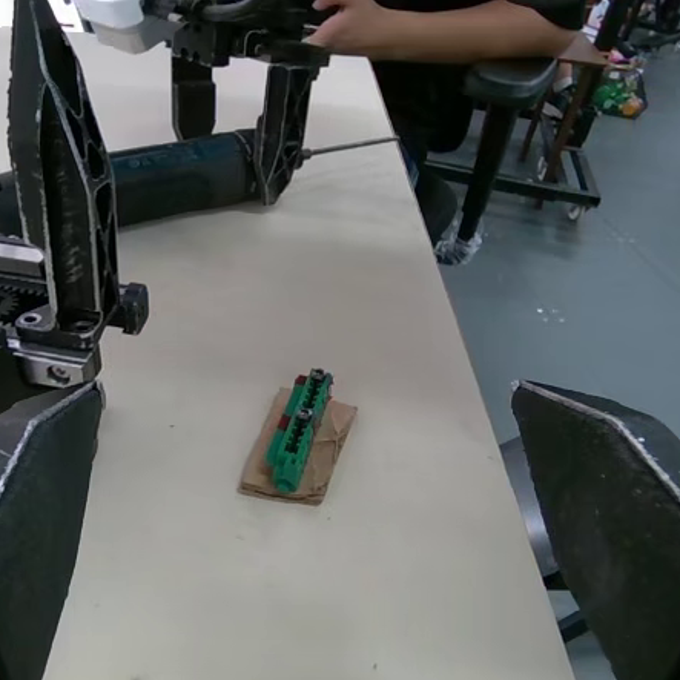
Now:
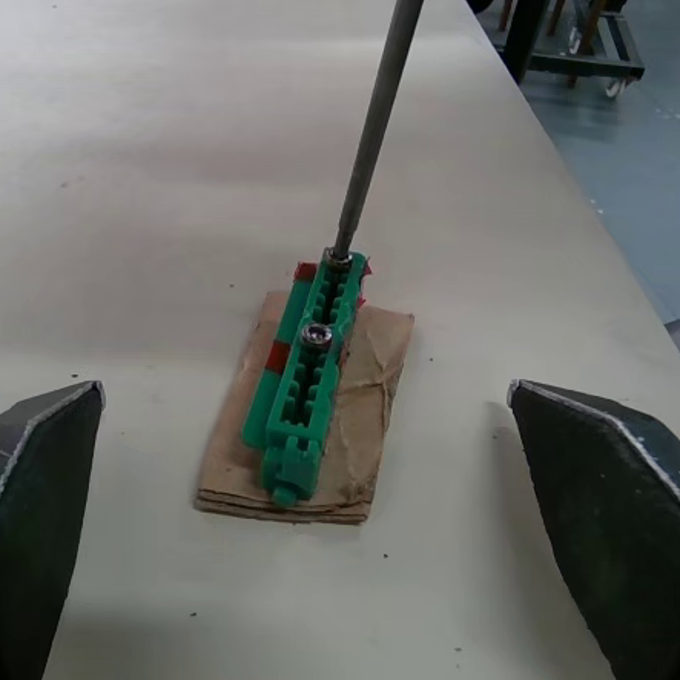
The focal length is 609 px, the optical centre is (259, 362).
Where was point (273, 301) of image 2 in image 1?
[282, 394]
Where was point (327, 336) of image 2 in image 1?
[309, 414]
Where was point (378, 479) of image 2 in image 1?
[329, 485]
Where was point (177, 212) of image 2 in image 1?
[225, 335]
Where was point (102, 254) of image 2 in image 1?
[183, 358]
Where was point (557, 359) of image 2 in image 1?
[429, 435]
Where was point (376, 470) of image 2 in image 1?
[328, 480]
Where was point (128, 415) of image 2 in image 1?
[204, 447]
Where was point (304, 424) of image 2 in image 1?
[295, 453]
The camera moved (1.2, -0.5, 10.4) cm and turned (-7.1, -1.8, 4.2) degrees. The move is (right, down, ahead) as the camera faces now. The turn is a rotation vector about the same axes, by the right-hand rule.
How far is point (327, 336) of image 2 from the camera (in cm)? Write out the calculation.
Match in image 1: (309, 414)
Lens distortion: small
With the camera's turn undone = (309, 414) rotated by (7.1, 1.8, -4.2) degrees = (329, 334)
Shift in x = 329 - 327 = 2 px, too small to triangulate
Depth ≈ 9.6 cm
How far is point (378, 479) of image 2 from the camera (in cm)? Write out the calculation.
Match in image 1: (329, 485)
Lens distortion: small
With the camera's turn undone = (329, 485) rotated by (7.1, 1.8, -4.2) degrees = (353, 402)
Shift in y = 402 - 479 = -77 px
Pixels from centre = 402 - 362 = 40 px
Depth = (focal length × move down - pixels from centre × move ahead) / shift = (609 × (-0.5) - 40 × 10.4) / (-77) = (-304.5 - 416) / (-77) = -720.5 / (-77) = 9.4 cm
